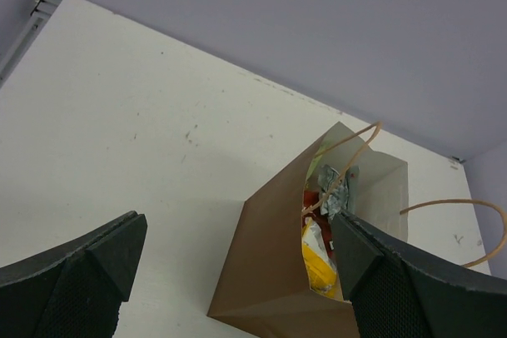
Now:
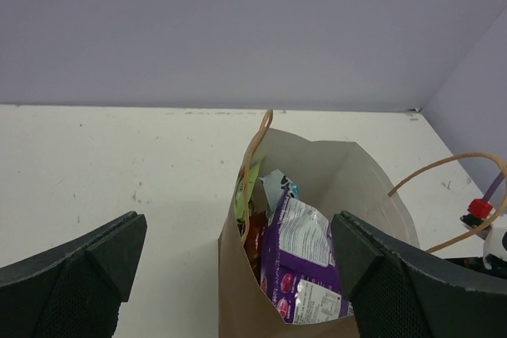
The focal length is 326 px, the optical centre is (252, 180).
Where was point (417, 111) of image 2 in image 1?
[460, 161]
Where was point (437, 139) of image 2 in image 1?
[467, 194]
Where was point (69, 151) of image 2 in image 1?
[145, 73]
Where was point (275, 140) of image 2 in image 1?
[343, 137]
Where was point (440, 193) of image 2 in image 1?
[450, 243]
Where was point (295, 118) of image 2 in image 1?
[348, 123]
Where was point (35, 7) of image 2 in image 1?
out of view
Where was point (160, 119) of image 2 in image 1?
[231, 75]
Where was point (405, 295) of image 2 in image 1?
on the gripper
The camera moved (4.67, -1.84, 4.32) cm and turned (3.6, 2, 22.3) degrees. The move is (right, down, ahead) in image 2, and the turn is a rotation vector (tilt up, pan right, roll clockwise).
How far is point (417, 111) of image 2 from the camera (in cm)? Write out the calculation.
Match in image 1: (460, 161)
Lens distortion: small
Corrected for the turn = (460, 161) rotated by (-3.6, -2, -22.3) degrees = (425, 108)
Parallax in x = 425 - 417 = 8 px, too small to triangulate
Depth by eye ≈ 97.6 cm
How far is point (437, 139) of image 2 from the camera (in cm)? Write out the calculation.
Match in image 1: (467, 194)
Lens distortion: small
Corrected for the turn = (467, 194) rotated by (-3.6, -2, -22.3) degrees = (444, 135)
Parallax in x = 444 - 437 = 7 px, too small to triangulate
Depth by eye ≈ 88.9 cm
